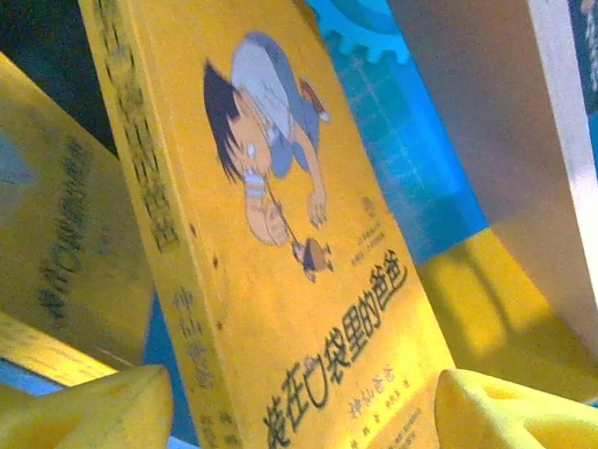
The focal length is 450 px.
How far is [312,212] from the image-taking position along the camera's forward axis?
16.3cm

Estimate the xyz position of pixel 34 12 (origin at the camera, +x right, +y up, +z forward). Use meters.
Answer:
(-0.245, 0.196, 0.412)

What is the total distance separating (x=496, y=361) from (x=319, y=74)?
0.334 m

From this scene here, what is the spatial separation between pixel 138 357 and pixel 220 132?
0.520 ft

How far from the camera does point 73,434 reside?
65 mm

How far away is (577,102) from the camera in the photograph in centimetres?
16.8

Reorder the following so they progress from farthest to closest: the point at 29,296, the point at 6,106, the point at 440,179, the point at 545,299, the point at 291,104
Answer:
the point at 440,179
the point at 545,299
the point at 6,106
the point at 29,296
the point at 291,104

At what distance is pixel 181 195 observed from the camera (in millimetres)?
106

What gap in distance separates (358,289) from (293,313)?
0.046 m

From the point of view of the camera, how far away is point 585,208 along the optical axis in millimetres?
211

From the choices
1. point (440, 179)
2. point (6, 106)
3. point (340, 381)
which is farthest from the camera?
point (440, 179)

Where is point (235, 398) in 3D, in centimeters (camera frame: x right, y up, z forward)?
(-1.5, -4.1, 10.6)

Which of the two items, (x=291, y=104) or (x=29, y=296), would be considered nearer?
(x=291, y=104)

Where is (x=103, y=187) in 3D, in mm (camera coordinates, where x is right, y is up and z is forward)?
(-121, 23, 278)

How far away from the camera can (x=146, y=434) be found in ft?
0.263

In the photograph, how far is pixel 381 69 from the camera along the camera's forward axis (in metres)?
0.530

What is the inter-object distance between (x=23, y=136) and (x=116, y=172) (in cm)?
6.6

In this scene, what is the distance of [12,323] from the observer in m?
0.186

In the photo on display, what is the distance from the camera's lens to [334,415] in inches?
5.58

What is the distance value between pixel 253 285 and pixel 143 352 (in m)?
0.149

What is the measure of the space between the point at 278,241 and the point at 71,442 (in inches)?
3.38

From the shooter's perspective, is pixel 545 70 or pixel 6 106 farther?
pixel 6 106
